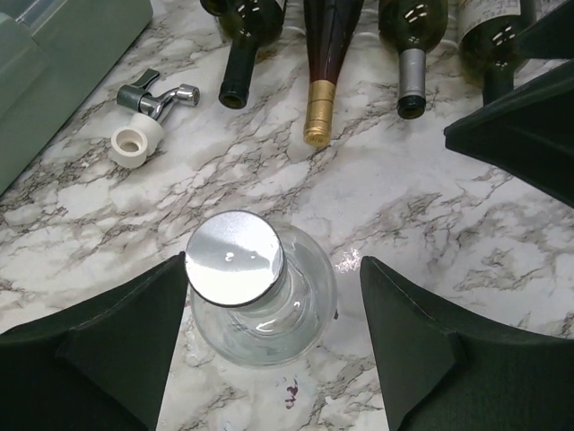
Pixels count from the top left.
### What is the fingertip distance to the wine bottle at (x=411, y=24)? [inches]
Looks like 13.5 in.

